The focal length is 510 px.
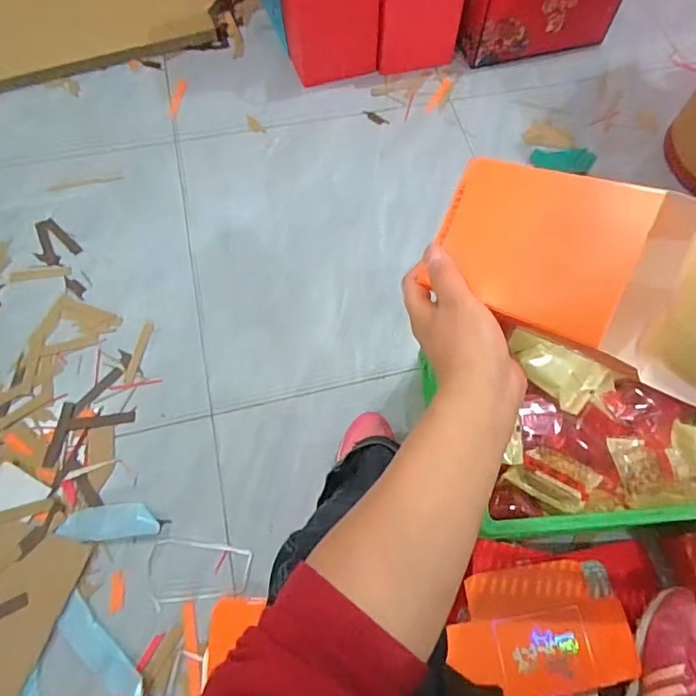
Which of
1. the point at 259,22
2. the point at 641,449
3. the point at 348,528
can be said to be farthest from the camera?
the point at 259,22

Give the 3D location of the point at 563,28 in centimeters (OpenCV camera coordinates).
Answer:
(49.8, -73.5, 114.1)

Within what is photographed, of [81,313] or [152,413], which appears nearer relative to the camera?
[152,413]

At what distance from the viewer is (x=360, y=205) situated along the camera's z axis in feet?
3.325

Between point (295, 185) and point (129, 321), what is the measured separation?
43.3cm

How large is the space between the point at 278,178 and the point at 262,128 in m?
0.145

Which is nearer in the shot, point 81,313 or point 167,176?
point 81,313

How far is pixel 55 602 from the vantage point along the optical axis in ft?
2.384

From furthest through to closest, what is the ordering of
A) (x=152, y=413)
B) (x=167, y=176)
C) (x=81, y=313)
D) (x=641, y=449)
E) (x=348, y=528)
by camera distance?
(x=167, y=176) → (x=81, y=313) → (x=152, y=413) → (x=641, y=449) → (x=348, y=528)

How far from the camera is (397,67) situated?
45.69 inches

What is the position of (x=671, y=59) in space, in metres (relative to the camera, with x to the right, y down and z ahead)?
(0.784, -0.701, 1.191)

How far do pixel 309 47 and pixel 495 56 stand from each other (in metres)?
0.440

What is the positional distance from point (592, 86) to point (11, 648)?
1506 millimetres

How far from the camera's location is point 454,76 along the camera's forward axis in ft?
3.855

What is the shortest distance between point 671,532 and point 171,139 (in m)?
1.183

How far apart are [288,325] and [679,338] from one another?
27.47 inches

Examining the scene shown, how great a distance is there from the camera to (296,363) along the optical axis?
0.867 m

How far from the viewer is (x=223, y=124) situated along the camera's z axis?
1.141 metres

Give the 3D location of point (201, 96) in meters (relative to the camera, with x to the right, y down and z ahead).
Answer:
(-0.332, -0.575, 1.171)

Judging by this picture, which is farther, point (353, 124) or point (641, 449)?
point (353, 124)

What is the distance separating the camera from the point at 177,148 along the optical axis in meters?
1.103

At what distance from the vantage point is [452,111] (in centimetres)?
111.9

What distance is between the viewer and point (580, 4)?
110.8cm
